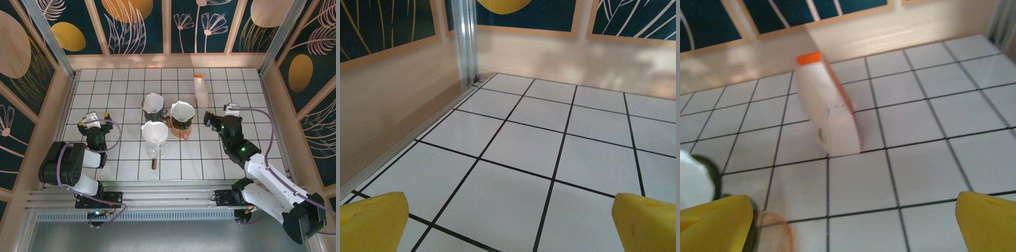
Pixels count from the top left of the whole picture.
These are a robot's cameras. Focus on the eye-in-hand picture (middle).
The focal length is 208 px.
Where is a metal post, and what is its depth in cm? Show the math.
Location: (466, 42)
Endpoints: (456, 45), (476, 43)
Span in the image = √((476 − 456)² + (45 − 43)²) = 20 px
Real span ≈ 4.8 cm
Depth = focal length × real span ÷ span in the image = 208 × 4.8 ÷ 20 = 49.9 cm
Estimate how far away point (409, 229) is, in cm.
19.6
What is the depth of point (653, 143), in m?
0.306
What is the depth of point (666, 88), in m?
0.418
